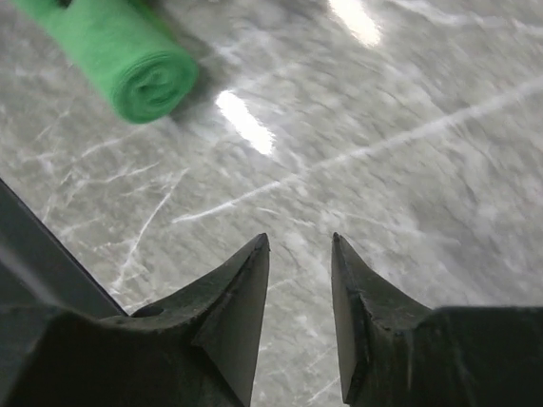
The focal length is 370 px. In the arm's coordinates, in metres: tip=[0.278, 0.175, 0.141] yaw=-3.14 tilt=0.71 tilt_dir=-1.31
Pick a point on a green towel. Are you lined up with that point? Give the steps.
Green towel: at (134, 64)
Where the gripper would land if lowered vertically: (344, 189)
Gap right in the image ~ -0.118 m
Gap up in the image ~ 0.081 m
Image right, in the arm's axes = (cos(yaw), sin(yaw)) = (cos(-3.14), sin(-3.14)) = (-1.000, -0.002)
Image up, in the arm's axes = (-sin(yaw), cos(yaw)) = (0.002, -1.000)
Move = gap right * image right + gap up * image up = -0.118 * (-1.000, -0.002) + 0.081 * (0.002, -1.000) = (0.118, -0.081) m
Goal = tip + move = (0.278, 0.175) + (0.118, -0.081) = (0.396, 0.094) m
Length of the move = sqrt(0.118**2 + (-0.081)**2) = 0.143 m
Lined up (within 0.02 m)? 0.143 >= 0.02, so no
